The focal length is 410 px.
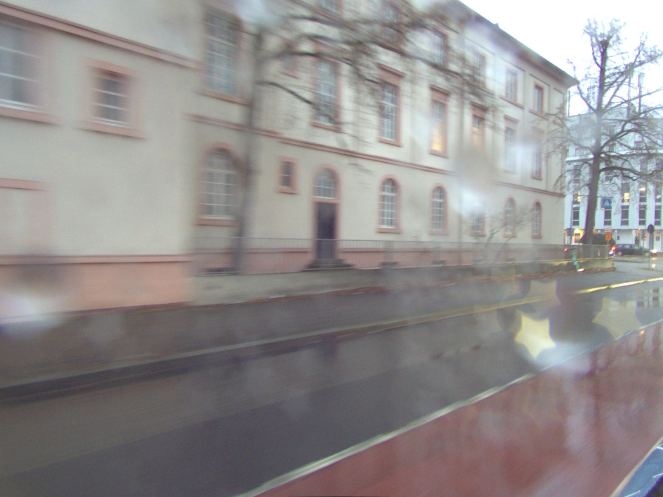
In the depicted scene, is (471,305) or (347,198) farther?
(347,198)

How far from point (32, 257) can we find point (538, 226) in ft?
90.8

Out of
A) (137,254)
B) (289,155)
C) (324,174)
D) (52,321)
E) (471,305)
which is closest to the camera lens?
(52,321)

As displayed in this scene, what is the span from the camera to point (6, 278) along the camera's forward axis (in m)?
6.56

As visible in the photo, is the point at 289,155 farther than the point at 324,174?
No

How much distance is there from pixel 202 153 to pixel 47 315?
6.66 m

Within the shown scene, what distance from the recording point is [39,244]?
6816 millimetres

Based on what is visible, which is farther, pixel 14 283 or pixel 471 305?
pixel 471 305

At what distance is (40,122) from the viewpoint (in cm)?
677

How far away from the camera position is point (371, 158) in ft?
56.4

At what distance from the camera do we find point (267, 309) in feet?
26.9

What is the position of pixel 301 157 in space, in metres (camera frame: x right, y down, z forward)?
(-1.09, -3.20, 14.99)

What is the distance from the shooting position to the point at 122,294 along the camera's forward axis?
7.58m

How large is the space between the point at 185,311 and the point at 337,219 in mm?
9104

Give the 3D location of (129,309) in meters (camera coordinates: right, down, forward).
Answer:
(-3.70, 1.06, 7.61)

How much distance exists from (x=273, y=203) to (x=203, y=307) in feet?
20.1

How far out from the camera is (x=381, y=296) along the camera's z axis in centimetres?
1037

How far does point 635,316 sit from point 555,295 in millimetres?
3213

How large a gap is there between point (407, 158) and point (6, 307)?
15549mm

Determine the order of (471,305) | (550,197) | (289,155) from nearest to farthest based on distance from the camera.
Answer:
(471,305)
(289,155)
(550,197)

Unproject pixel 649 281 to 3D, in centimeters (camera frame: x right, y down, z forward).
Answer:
(1330, 133, 1694)

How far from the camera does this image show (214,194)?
42.3ft

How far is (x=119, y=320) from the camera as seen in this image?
7.16 metres
